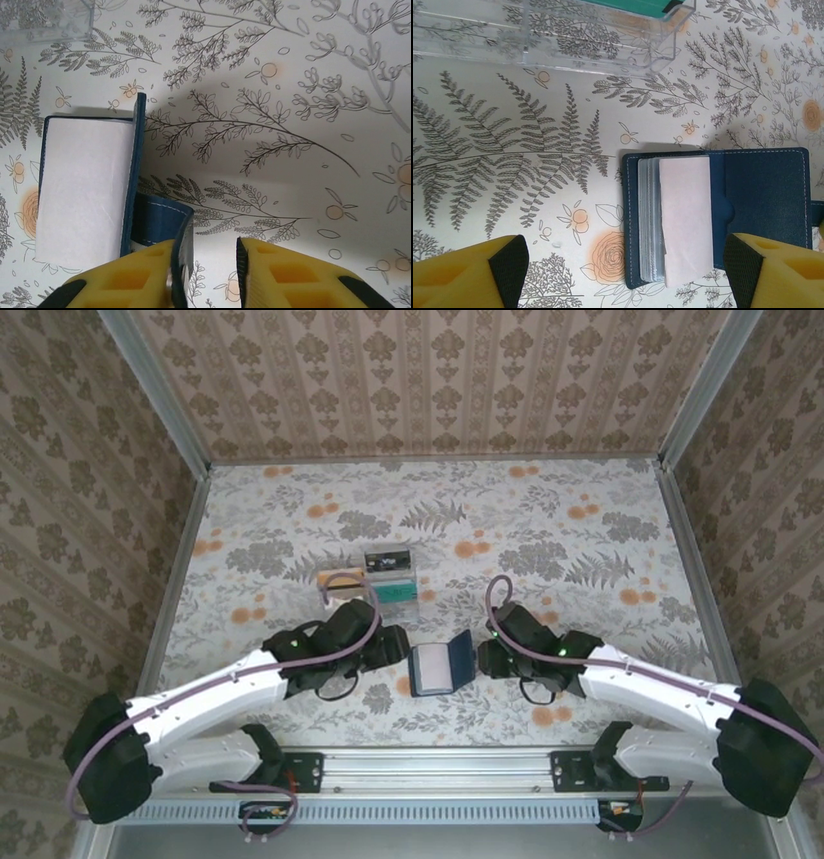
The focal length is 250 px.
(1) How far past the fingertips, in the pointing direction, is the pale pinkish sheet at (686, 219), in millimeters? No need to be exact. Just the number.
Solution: 82
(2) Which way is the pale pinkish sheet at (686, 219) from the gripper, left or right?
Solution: right
